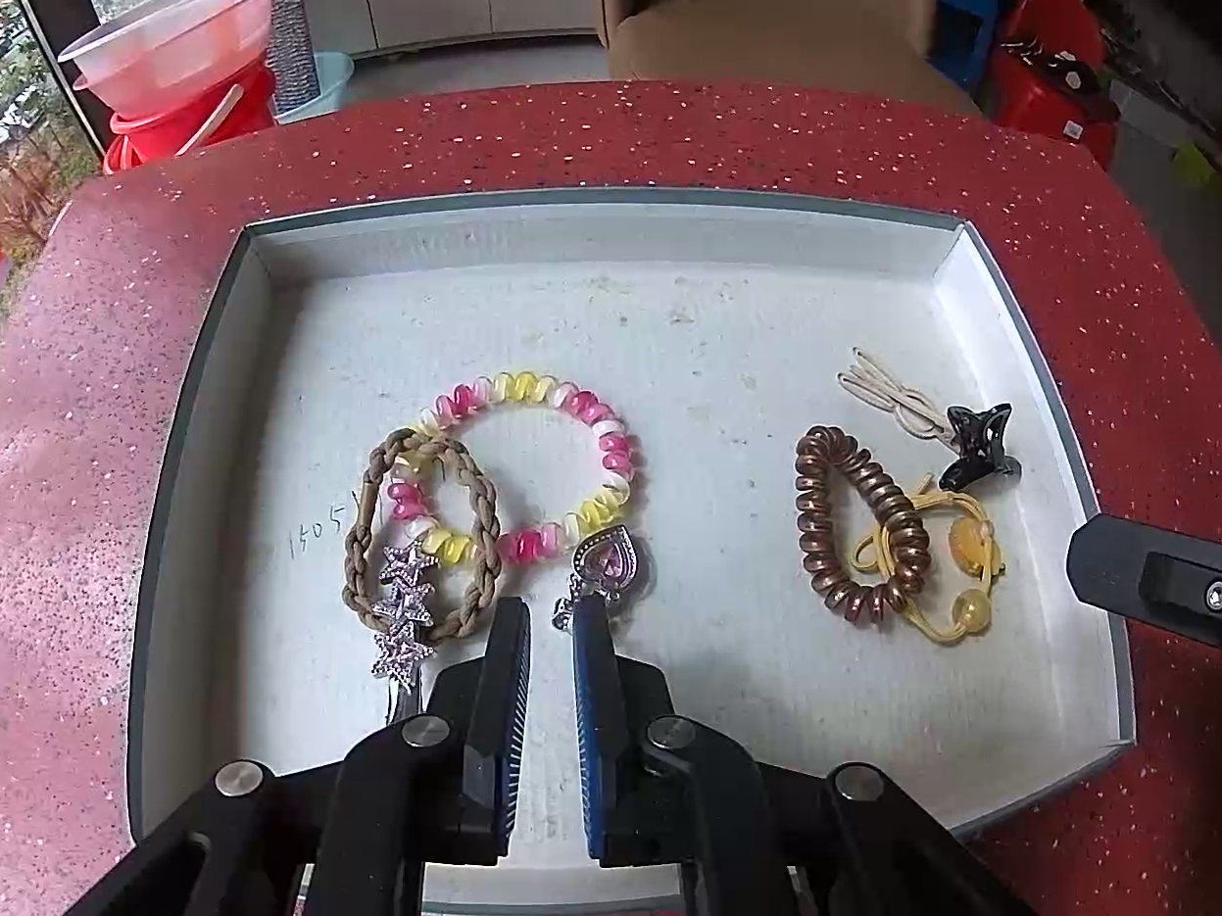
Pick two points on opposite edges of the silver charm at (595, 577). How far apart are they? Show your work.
True size ≈ 1.6 cm
Endpoints: (571, 569), (626, 589)
Size in the image = √((626 - 571)² + (589 - 569)²) = 59 px
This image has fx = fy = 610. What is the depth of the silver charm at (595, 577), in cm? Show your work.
Distance = focal length · true size / size in the image = 610 · 1.6 / 59 = 16.5 cm
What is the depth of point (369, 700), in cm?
15.4
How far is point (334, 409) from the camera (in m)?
0.194
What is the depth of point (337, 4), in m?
1.081
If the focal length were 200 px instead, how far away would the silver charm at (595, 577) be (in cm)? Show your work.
Distance = focal length · true size / size in the image = 200 · 1.6 / 59 = 5.4 cm
